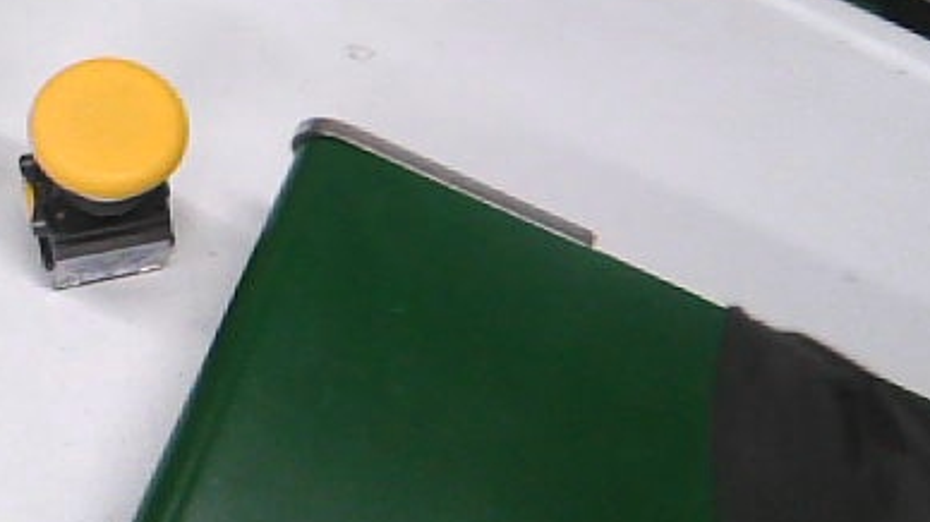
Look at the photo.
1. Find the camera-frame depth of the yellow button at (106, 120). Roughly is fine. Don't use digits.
Twenty-eight centimetres
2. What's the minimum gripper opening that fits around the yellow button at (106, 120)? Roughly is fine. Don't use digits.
Four centimetres
